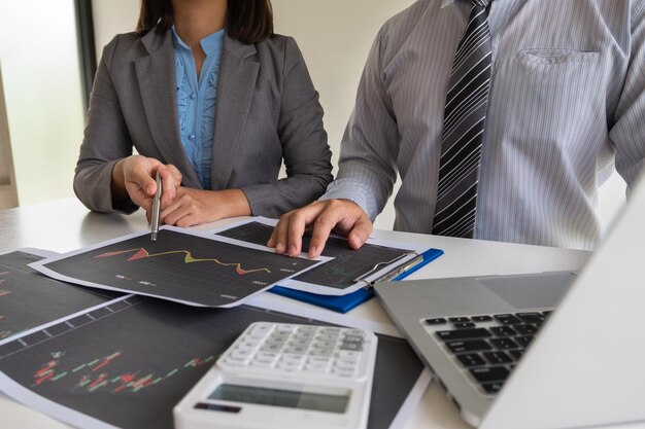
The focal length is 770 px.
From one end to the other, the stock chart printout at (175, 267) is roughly 329 mm.
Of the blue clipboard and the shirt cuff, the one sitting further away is the shirt cuff.
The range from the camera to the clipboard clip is 877 mm.
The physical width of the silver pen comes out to 10 mm.
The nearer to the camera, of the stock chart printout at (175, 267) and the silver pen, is the stock chart printout.
